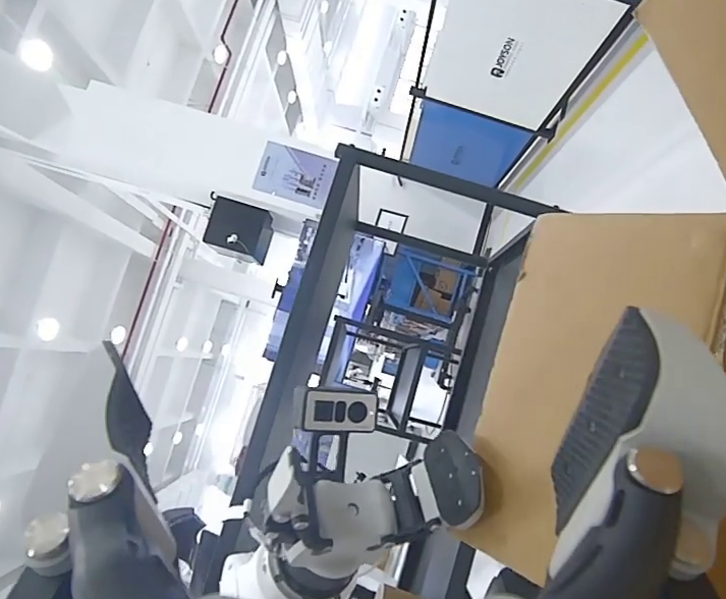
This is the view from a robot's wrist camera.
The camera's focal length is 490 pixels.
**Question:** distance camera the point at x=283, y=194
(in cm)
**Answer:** about 367.6 centimetres

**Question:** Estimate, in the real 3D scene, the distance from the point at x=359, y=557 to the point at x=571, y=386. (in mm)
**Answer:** about 173 millimetres

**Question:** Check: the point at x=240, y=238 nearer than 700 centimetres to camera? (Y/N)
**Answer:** Y

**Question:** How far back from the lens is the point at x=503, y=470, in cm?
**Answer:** about 29.9 centimetres

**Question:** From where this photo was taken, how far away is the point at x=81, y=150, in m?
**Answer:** about 3.694 metres

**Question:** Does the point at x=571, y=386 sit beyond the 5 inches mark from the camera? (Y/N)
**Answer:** Y

